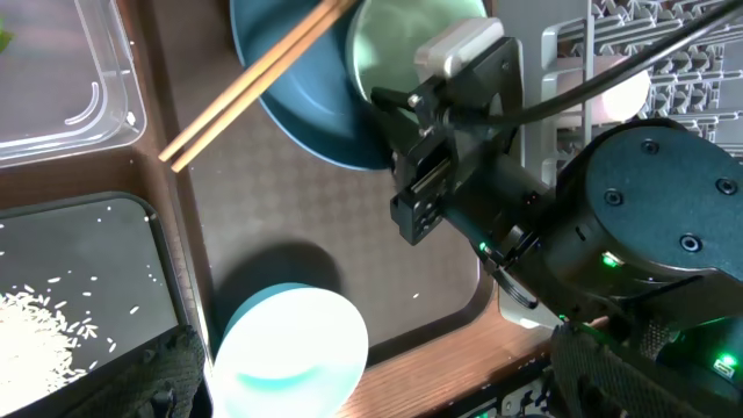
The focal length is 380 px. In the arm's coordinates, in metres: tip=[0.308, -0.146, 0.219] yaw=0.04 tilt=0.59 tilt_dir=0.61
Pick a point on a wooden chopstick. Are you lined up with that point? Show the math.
Wooden chopstick: at (272, 74)
Where the gripper would land: (228, 212)
Error right in the picture ≈ 0.021 m
Error up in the picture ≈ 0.094 m
Picture right, in the arm's axes = (cos(yaw), sin(yaw)) = (cos(0.04), sin(0.04)) = (0.999, 0.040)
Picture up, in the arm's axes = (-sin(yaw), cos(yaw)) = (-0.040, 0.999)
Move = error right × picture right + error up × picture up = 0.021 × (0.999, 0.040) + 0.094 × (-0.040, 0.999) = (0.017, 0.095) m
Goal = tip + move = (0.308, -0.146) + (0.017, 0.095) = (0.325, -0.051) m
Length of the move = √(0.017² + 0.095²) = 0.097 m
Lined up (within 0.02 m)? 0.097 ≥ 0.02, so no
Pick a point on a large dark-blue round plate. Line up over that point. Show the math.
Large dark-blue round plate: at (316, 106)
Where the gripper would land: (228, 212)
Error right in the picture ≈ 0.071 m
Error up in the picture ≈ 0.083 m
Picture right, in the arm's axes = (cos(yaw), sin(yaw)) = (cos(0.04), sin(0.04)) = (0.999, 0.040)
Picture up, in the arm's axes = (-sin(yaw), cos(yaw)) = (-0.040, 0.999)
Move = error right × picture right + error up × picture up = 0.071 × (0.999, 0.040) + 0.083 × (-0.040, 0.999) = (0.068, 0.086) m
Goal = tip + move = (0.308, -0.146) + (0.068, 0.086) = (0.376, -0.060) m
Length of the move = √(0.068² + 0.086²) = 0.110 m
Lined up already (within 0.02 m)? 0.110 ≥ 0.02, so no
